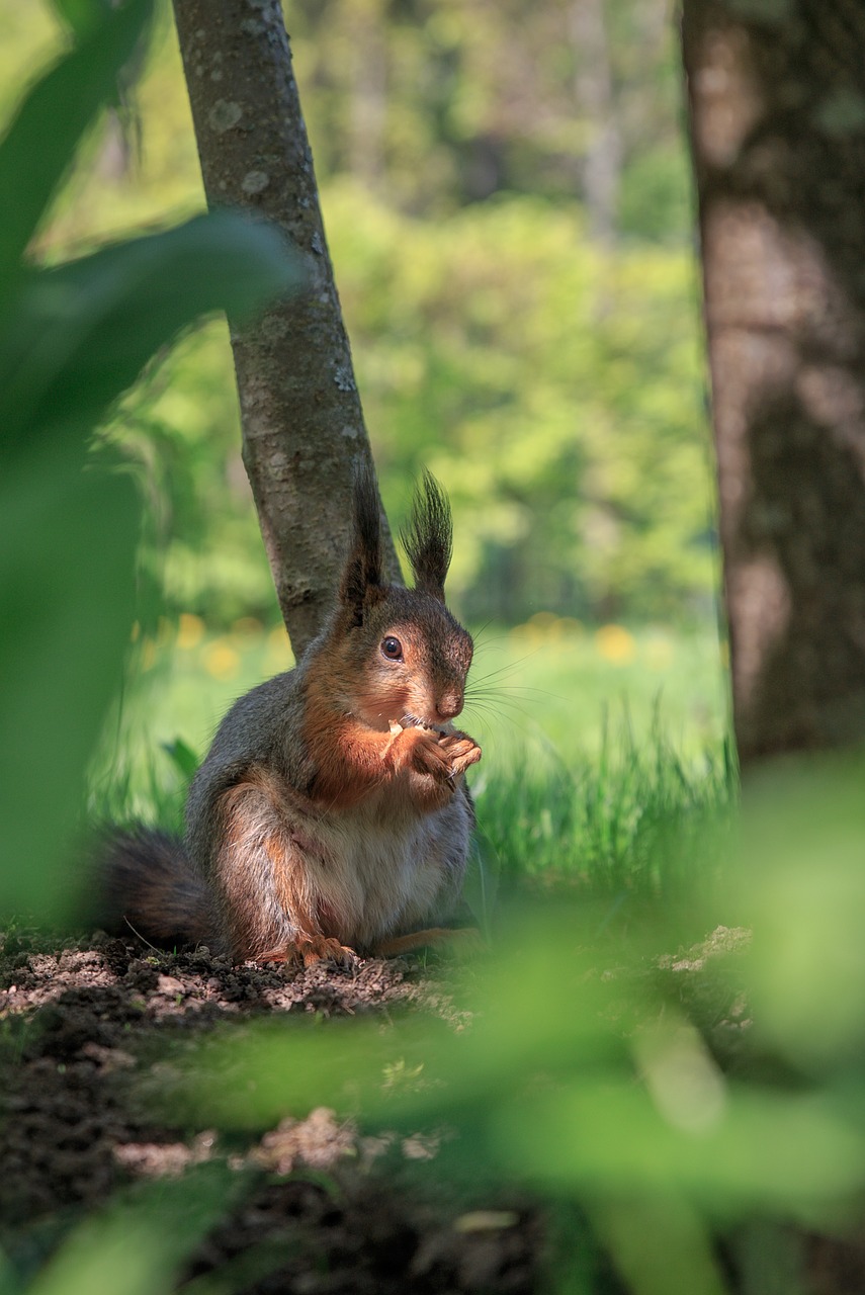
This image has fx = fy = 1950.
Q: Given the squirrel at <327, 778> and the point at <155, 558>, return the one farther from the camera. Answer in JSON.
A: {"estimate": "squirrel at <327, 778>"}
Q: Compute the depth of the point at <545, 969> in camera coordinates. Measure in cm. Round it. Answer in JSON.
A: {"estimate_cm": 44}
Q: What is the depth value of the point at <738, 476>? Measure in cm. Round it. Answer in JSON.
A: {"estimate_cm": 55}
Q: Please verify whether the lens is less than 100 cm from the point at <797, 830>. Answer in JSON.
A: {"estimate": true}
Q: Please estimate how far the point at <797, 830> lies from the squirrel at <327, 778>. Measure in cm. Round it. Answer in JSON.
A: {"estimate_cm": 41}
